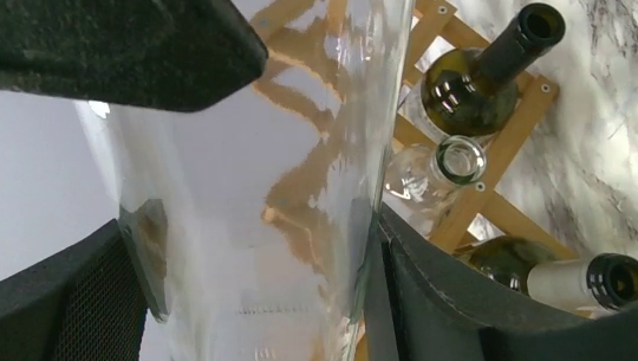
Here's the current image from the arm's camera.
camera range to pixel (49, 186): 26.7 in
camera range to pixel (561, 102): 16.7 in
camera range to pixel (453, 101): 15.6 in
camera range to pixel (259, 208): 3.7 in
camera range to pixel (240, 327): 4.4 in
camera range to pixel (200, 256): 3.9 in
